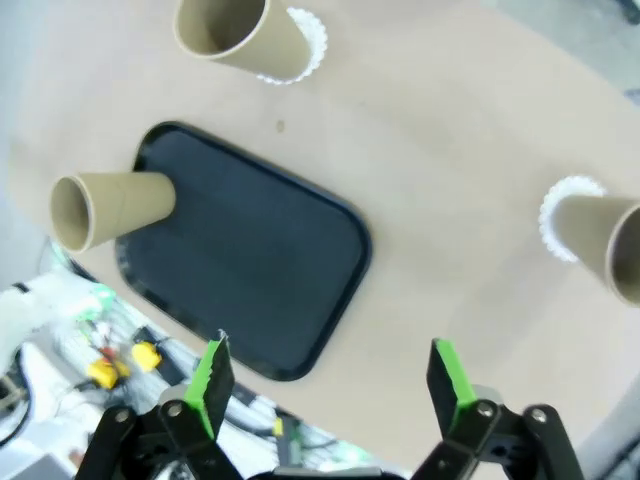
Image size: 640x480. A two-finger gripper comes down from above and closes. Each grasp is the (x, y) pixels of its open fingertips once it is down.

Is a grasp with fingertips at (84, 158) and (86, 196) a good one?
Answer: Yes

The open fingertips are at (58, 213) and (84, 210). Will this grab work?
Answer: Yes

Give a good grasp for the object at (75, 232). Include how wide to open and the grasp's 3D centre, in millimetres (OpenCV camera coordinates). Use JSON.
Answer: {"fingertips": [[99, 165], [109, 248]], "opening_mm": 90, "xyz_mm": [-232, -49, 335]}

